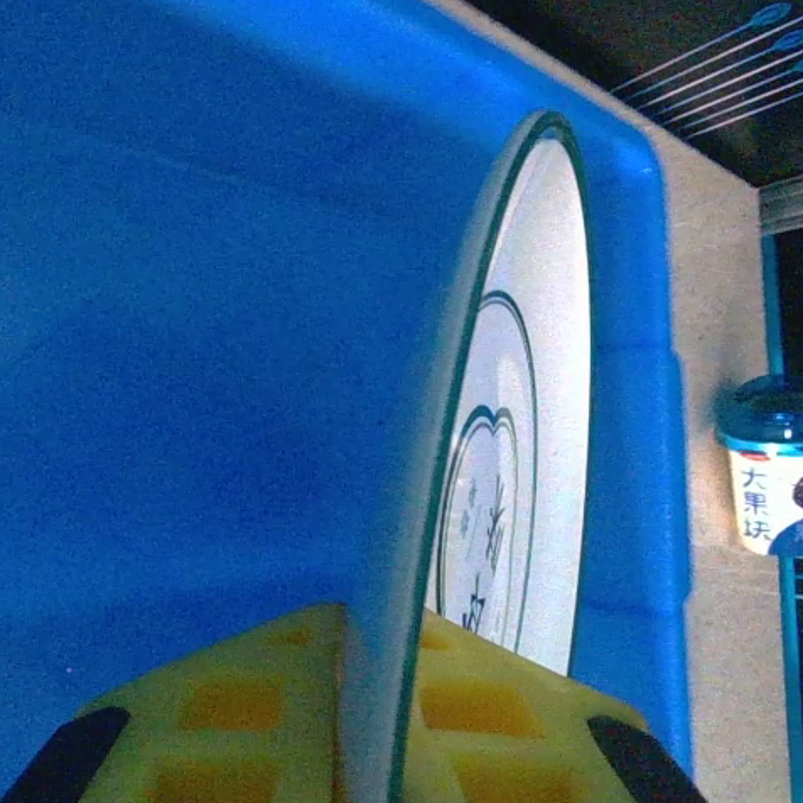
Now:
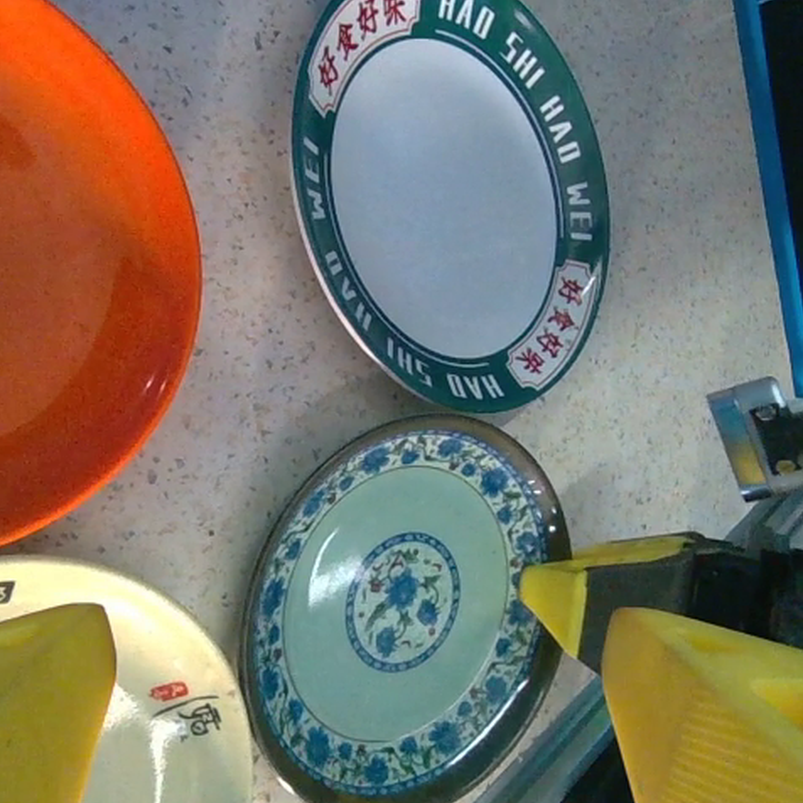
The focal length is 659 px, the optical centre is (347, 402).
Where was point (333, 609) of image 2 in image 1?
out of view
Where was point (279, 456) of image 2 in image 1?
out of view
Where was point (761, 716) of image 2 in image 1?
on the gripper
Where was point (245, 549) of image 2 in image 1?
out of view
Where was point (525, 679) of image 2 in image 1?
out of view
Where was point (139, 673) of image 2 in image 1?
out of view
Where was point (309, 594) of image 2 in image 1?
out of view
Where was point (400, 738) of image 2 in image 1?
out of view
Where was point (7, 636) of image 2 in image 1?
on the gripper
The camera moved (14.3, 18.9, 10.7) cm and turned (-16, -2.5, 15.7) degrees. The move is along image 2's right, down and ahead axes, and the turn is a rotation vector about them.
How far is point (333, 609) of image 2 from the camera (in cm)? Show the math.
Match in image 1: out of view, so can't triangulate
Estimated depth ≈ 24.0 cm
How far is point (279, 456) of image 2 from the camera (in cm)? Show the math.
Match in image 1: out of view, so can't triangulate
Estimated depth ≈ 23.1 cm
